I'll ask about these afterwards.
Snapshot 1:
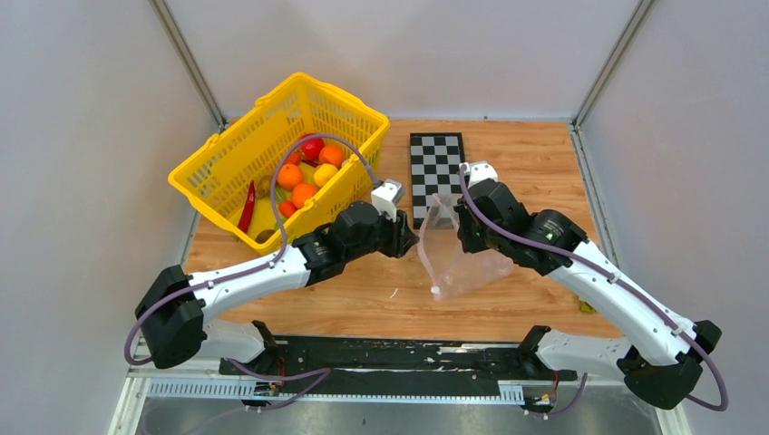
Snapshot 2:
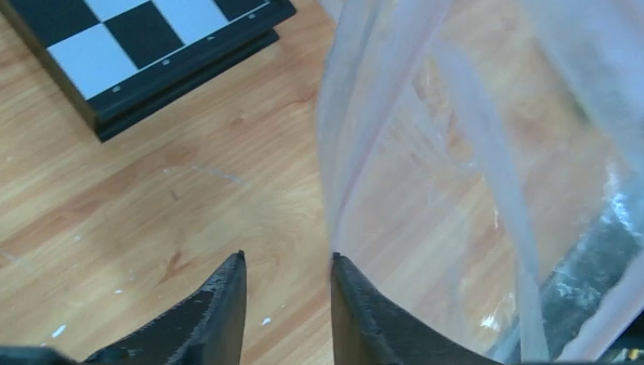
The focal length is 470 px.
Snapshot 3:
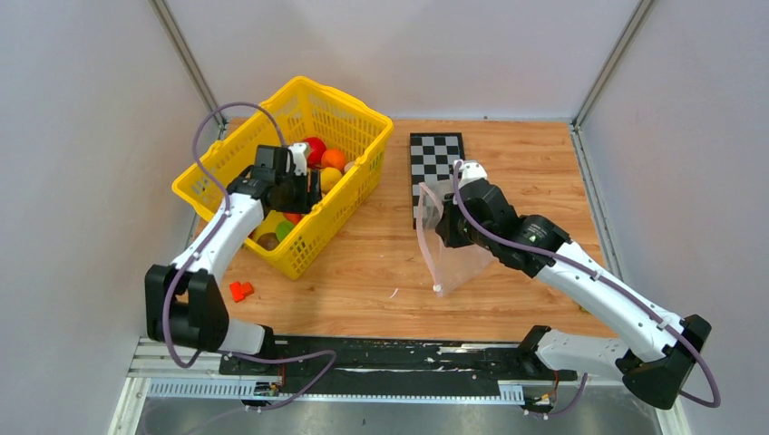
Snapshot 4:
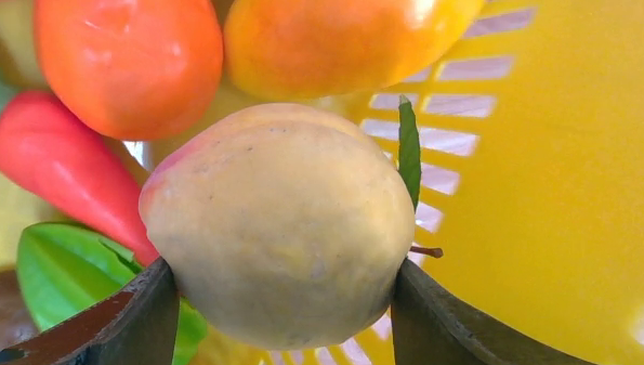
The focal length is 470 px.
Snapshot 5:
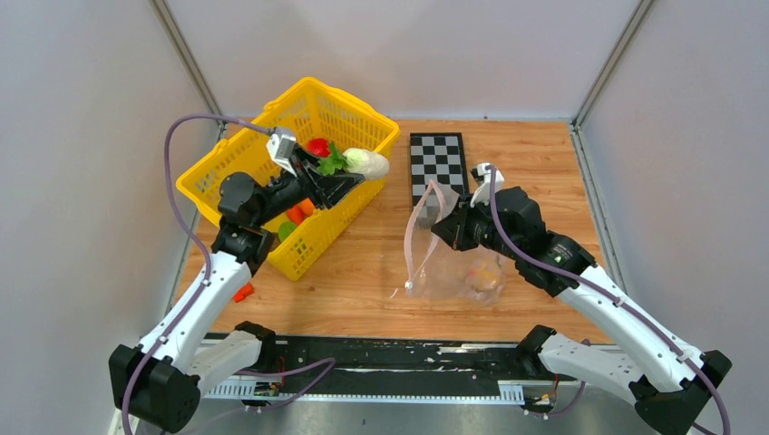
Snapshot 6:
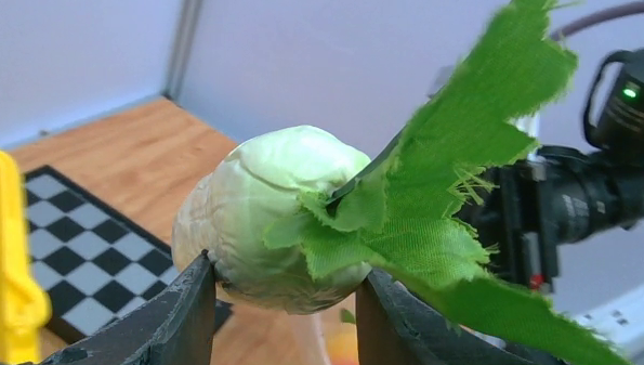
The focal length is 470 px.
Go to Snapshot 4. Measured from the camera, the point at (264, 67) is 20 cm away.
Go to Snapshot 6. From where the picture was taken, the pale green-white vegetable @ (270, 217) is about 12 cm away.
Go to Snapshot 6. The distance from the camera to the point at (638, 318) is 51 cm.
